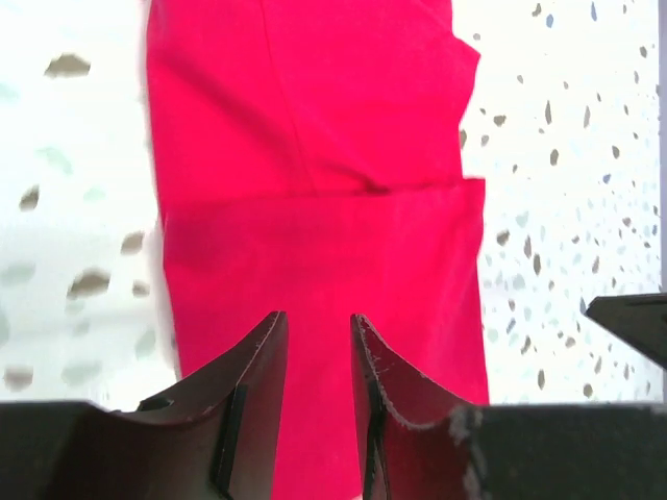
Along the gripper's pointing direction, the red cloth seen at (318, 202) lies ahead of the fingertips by 0.120 m.
